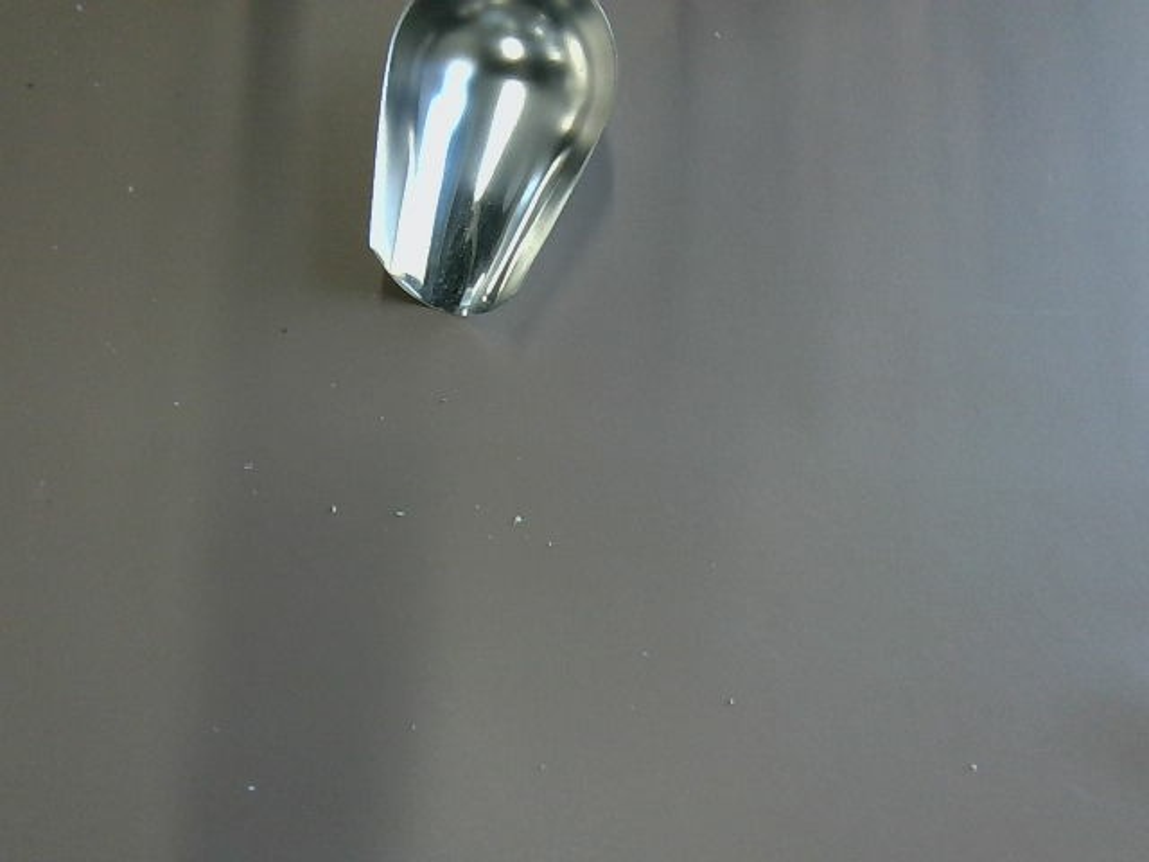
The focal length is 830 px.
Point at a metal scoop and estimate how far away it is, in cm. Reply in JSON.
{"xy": [496, 85], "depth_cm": 36.4}
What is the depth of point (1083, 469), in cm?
37.6
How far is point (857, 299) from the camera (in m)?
0.38
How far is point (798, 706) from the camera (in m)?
0.36
